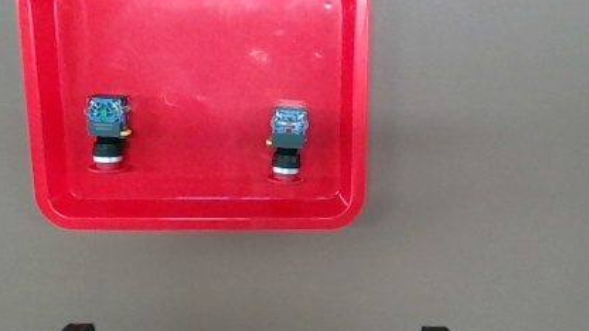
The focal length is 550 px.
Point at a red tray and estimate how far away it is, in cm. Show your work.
Pixel: (207, 43)
Opposite edges: (26, 95), (367, 95)
Span in the image = 367 - 26 = 341 px
Physical span ≈ 32.9 cm
Depth = focal length × physical span / span in the image = 550 × 32.9 / 341 = 53.1 cm
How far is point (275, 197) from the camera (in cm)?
57.7
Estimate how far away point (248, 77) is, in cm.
55.3
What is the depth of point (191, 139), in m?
0.565
